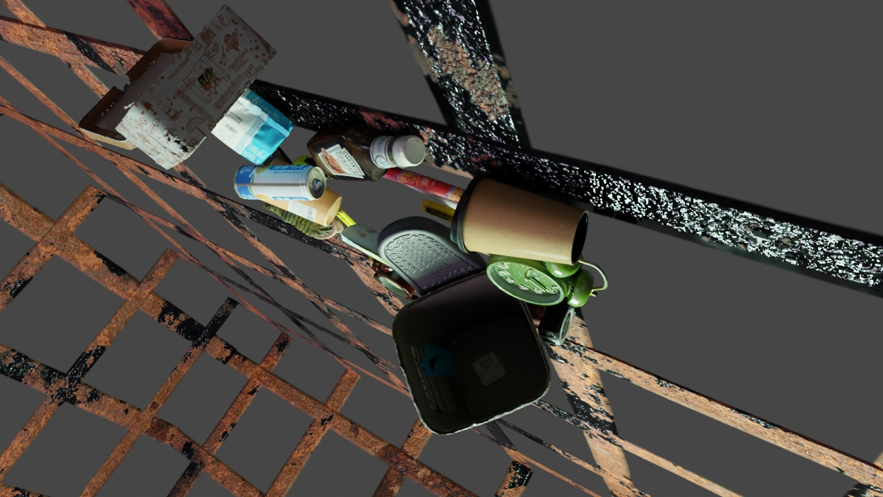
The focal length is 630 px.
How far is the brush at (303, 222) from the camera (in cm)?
112.7
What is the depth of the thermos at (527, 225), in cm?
69.6
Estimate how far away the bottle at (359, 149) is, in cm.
80.1
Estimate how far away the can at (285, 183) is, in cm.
96.6
